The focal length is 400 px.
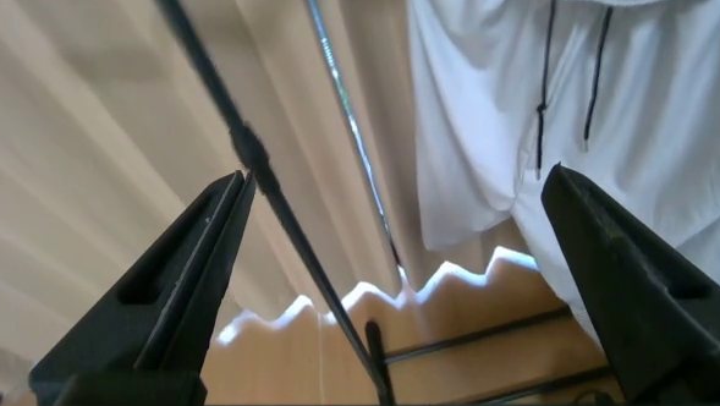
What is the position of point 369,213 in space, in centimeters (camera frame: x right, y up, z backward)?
(2.4, -2.4, -94.0)

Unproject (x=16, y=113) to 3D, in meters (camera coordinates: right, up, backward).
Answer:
(-0.595, 0.156, -0.697)

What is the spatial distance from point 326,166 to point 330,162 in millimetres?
24

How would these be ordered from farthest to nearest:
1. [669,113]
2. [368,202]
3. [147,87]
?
1. [368,202]
2. [147,87]
3. [669,113]

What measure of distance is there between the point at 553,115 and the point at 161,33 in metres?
0.561

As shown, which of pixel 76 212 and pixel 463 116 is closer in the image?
pixel 463 116

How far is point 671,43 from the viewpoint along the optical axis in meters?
0.332

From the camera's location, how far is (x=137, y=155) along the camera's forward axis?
75.7 centimetres

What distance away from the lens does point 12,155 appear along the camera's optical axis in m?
0.735

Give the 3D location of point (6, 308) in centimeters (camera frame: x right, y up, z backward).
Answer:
(-97.8, -29.3, -111.9)

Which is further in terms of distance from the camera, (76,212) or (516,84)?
(76,212)

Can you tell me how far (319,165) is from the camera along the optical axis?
88.0 cm

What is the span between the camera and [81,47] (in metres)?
0.609

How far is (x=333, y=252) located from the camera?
1075 mm

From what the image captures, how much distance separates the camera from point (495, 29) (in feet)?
1.527

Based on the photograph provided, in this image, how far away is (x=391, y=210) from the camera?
0.937m

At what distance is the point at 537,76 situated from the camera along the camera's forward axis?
458 millimetres

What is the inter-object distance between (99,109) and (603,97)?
29.52 inches

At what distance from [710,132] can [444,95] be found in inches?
12.52

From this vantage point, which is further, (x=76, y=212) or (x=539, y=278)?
(x=539, y=278)

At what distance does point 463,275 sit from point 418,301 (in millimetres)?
157

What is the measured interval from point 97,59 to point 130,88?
62mm

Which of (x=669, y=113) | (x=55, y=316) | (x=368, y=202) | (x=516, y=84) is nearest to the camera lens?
(x=669, y=113)
